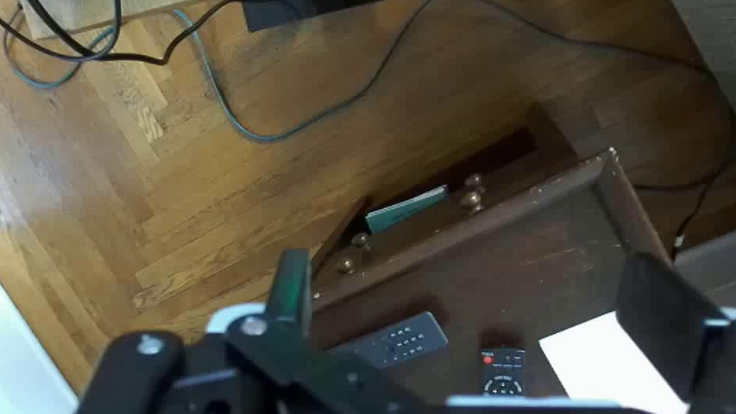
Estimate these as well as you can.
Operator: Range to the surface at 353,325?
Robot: Relative to the camera, the surface at 353,325 sits at a depth of 0.69 metres.
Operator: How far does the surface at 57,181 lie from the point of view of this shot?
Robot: The camera's distance to the surface at 57,181 comes out to 1.55 metres.
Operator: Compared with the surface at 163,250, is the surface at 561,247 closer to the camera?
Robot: Yes
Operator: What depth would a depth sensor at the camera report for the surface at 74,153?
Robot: The surface at 74,153 sits 1.51 metres from the camera.
